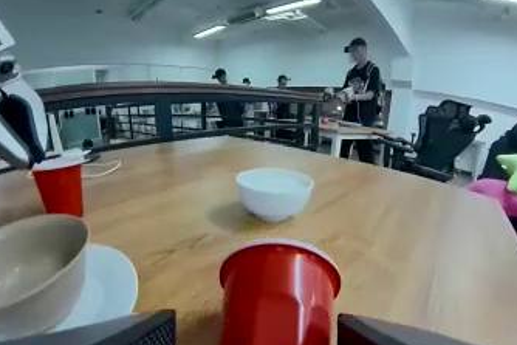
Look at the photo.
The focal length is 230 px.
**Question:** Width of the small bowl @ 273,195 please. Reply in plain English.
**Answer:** roughly 8.1 cm

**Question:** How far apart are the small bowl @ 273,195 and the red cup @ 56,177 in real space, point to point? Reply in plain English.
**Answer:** approx 25.6 cm

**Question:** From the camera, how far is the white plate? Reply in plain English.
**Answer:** 15.5 cm or so.

